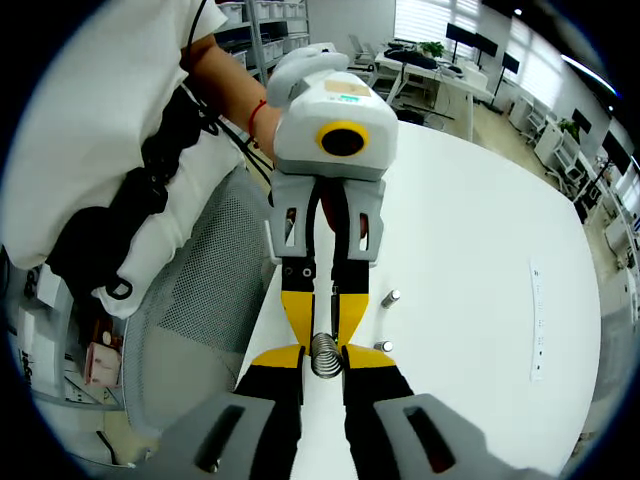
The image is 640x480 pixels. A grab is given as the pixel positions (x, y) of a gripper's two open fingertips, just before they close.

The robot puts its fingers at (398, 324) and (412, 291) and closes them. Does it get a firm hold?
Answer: No

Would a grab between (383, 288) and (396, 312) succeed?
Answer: Yes

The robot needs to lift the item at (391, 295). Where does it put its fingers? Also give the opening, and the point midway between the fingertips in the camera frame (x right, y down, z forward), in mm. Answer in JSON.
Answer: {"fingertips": [[381, 291], [398, 308]], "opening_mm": 37, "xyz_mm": [98, 79, 298]}

